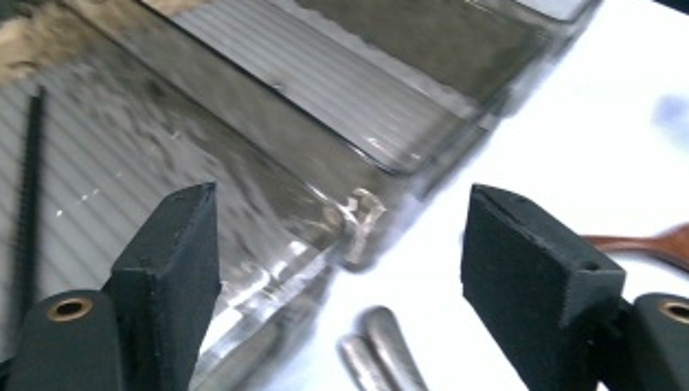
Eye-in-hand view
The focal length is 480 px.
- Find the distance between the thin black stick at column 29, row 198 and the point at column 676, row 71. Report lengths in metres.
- 0.496 metres.
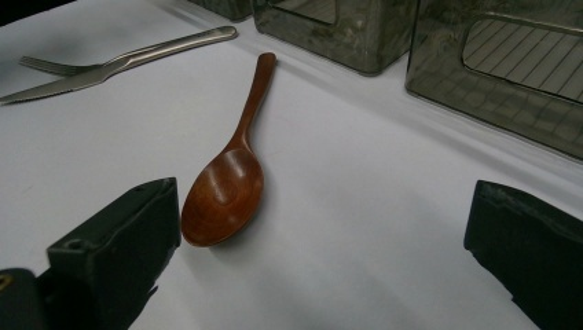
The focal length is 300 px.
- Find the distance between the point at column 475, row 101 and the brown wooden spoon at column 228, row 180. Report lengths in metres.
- 0.151 metres.
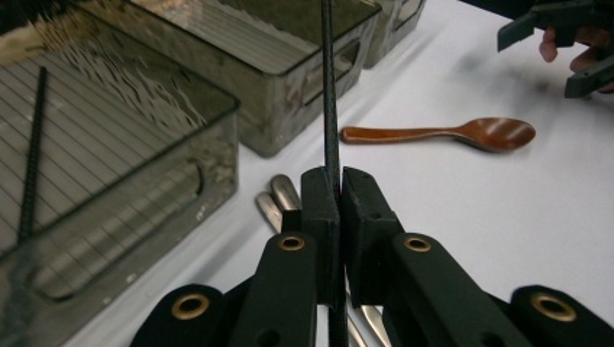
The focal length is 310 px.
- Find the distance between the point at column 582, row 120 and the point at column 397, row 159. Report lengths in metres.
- 0.238 metres.
